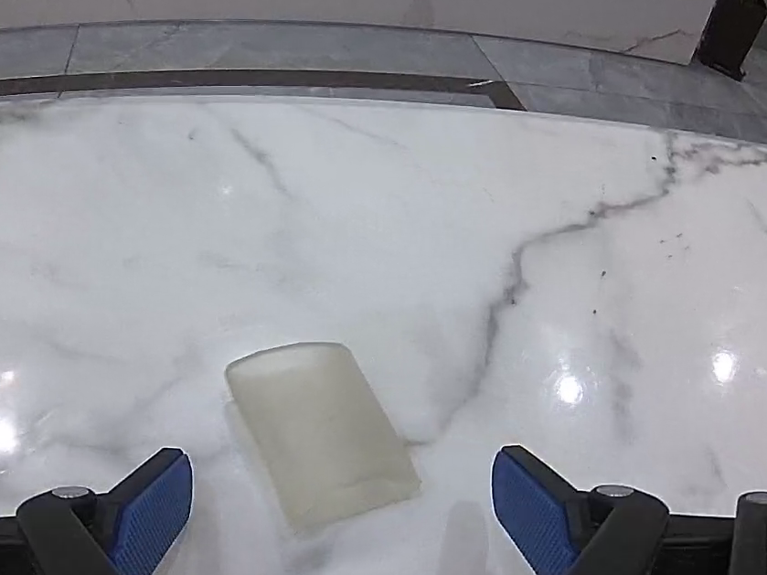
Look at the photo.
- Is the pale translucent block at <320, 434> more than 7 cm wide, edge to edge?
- No
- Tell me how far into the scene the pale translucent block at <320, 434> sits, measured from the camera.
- About 18 cm
